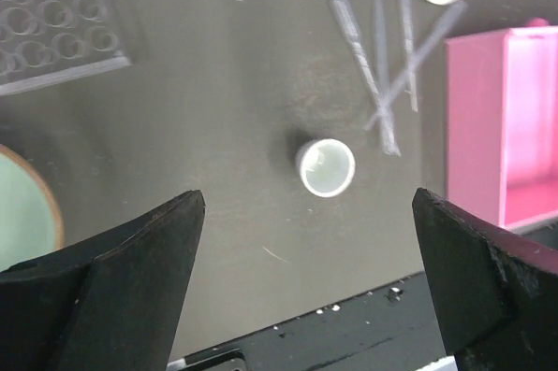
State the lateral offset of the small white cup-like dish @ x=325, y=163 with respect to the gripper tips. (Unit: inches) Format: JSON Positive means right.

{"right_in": 0.6}

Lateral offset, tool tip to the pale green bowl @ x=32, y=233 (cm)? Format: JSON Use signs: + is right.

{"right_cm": -17.6}

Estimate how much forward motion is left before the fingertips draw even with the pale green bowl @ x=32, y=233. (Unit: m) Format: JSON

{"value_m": 0.027}

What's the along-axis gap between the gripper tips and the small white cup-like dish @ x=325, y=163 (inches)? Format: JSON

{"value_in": 4.4}

